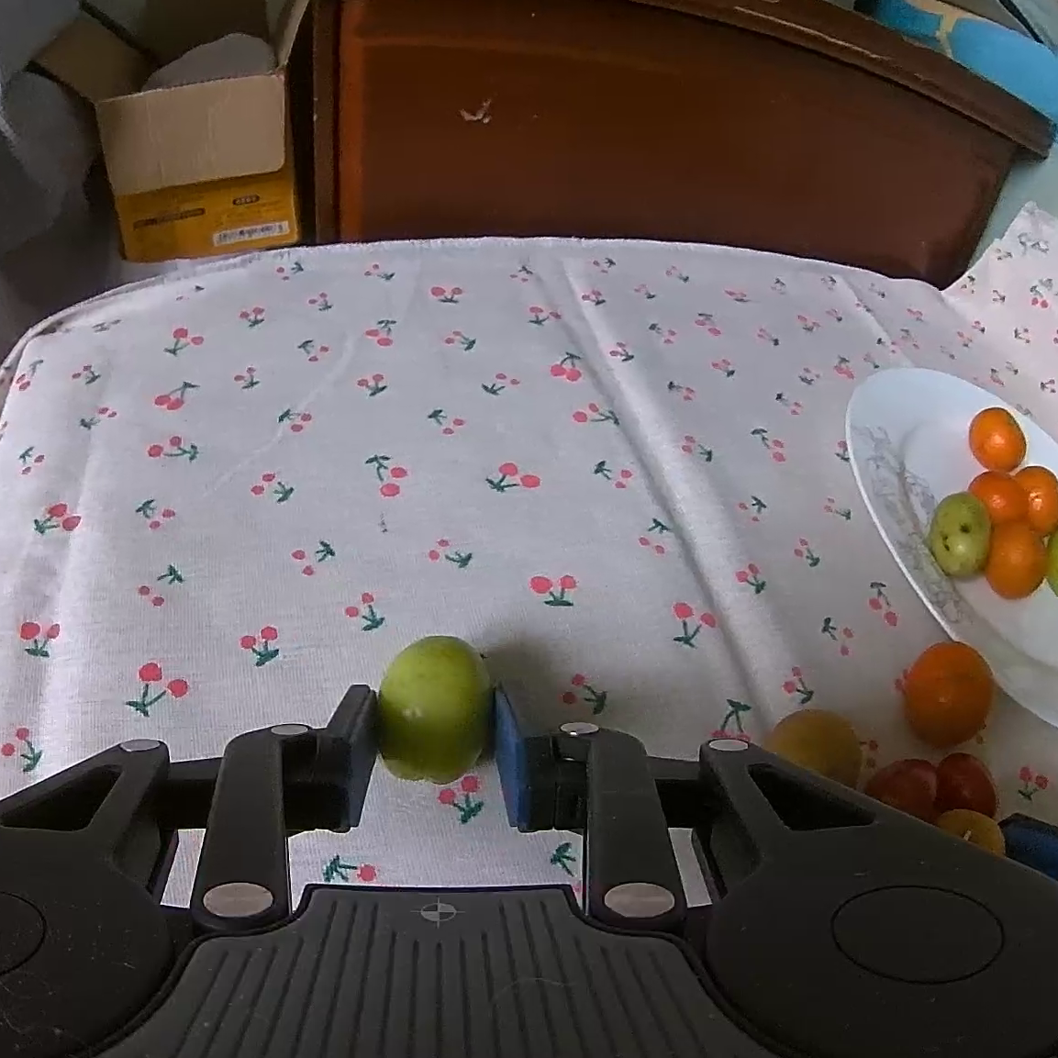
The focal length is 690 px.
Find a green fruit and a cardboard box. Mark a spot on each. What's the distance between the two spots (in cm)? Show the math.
Green fruit: at (437, 685), depth ~ 13.7 cm
Cardboard box: at (202, 172), depth ~ 37.7 cm
Difference across the image ~ 30.5 cm
Depth difference = 37.7 - 13.7 = 24.0 cm
Straight-line distance = sqrt(difference across the image**2 + depth difference**2) = sqrt(30.5**2 + 24.0**2) = 38.8 cm
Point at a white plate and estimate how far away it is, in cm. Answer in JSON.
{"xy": [910, 458], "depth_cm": 24.7}
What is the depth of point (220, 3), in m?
0.487
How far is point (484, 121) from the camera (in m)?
0.277
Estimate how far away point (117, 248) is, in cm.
42.3
